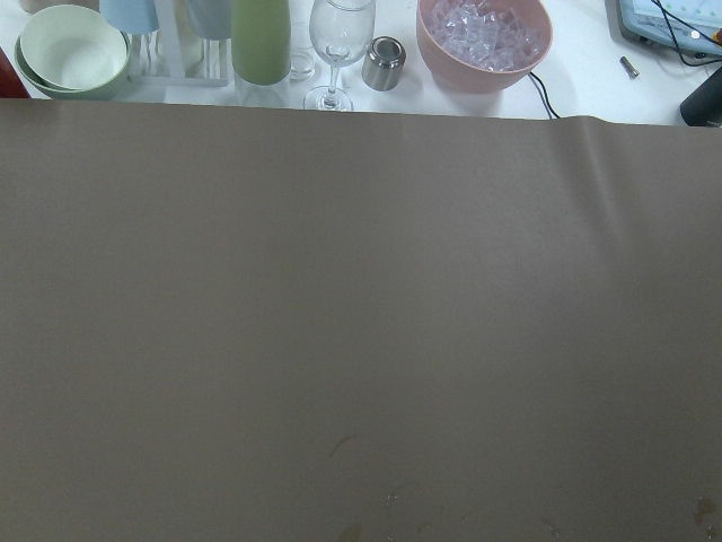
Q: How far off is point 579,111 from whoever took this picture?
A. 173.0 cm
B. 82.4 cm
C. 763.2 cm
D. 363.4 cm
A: B. 82.4 cm
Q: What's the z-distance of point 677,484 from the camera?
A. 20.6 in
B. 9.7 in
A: A. 20.6 in
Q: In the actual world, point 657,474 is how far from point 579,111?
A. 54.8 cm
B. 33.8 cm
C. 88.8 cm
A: A. 54.8 cm
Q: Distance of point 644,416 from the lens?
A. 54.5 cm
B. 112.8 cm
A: A. 54.5 cm
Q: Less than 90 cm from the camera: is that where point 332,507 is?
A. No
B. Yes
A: B. Yes
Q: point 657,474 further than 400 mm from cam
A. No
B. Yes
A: B. Yes
